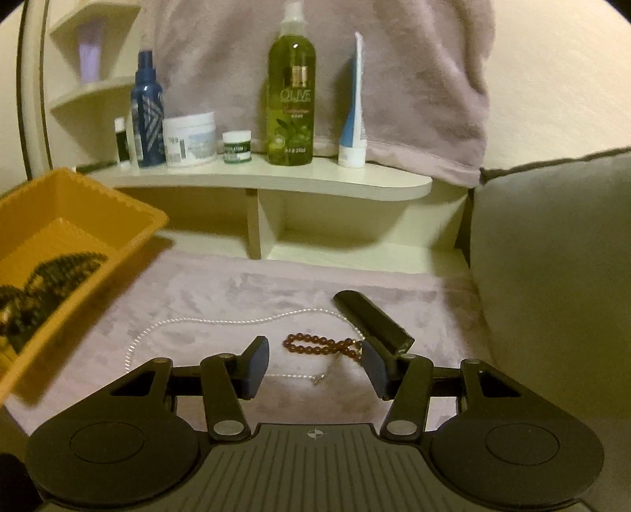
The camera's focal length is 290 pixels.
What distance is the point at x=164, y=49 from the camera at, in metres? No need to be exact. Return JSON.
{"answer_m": 0.26}
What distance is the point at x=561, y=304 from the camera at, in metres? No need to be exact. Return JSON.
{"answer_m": 0.13}
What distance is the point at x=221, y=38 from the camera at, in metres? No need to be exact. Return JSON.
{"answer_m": 0.25}
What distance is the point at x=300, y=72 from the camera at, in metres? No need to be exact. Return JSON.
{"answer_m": 0.23}
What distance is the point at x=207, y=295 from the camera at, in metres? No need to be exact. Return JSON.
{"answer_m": 0.26}
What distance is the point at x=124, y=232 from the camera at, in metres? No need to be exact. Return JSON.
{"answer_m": 0.30}
